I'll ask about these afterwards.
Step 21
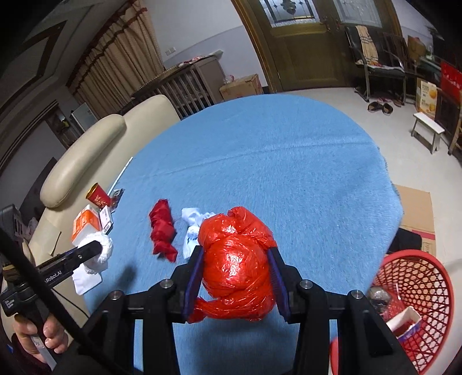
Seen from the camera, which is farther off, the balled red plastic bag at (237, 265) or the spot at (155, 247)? Between the balled red plastic bag at (237, 265) and the spot at (155, 247), the more distant from the lens is the spot at (155, 247).
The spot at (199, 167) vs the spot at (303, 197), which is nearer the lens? Comparing how far the spot at (199, 167) and the spot at (303, 197) are from the camera, the nearer is the spot at (303, 197).
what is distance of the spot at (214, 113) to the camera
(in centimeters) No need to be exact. From where the picture was taken, the spot at (214, 113) is about 61 centimetres away.
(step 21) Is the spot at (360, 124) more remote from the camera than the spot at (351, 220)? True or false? True.
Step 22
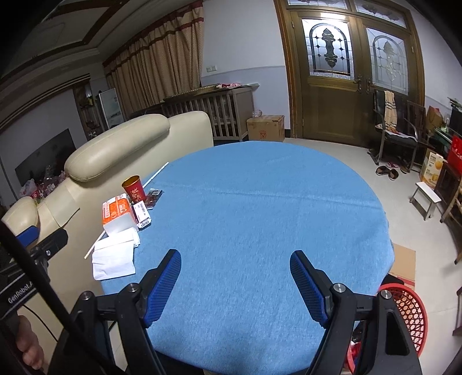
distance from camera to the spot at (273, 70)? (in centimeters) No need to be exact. In camera coordinates, the spot at (273, 70) has a depth of 193 centimetres.
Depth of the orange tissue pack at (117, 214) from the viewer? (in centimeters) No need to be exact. The photo places the orange tissue pack at (117, 214) at a depth of 39 centimetres.
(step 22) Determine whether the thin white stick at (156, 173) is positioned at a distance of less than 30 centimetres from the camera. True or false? False.
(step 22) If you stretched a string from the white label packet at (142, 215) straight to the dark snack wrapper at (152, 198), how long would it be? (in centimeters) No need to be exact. The distance of the white label packet at (142, 215) from the dark snack wrapper at (152, 198) is about 9 centimetres.
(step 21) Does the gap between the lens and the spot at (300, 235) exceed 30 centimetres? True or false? False.
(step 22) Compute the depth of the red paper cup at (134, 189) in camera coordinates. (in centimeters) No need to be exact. From where the picture was taken, the red paper cup at (134, 189) is about 50 centimetres away.
